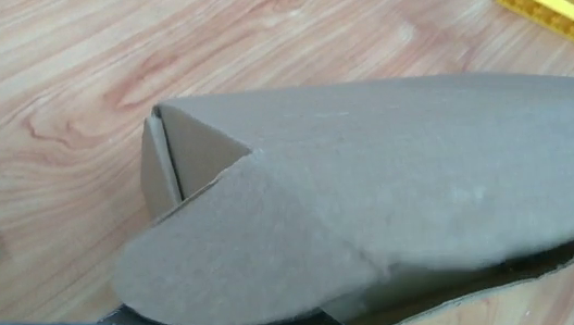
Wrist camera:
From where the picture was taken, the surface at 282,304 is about 3 in away.
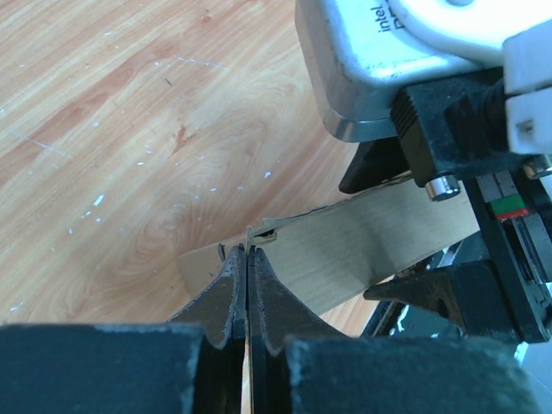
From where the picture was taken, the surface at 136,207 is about 10 in away.
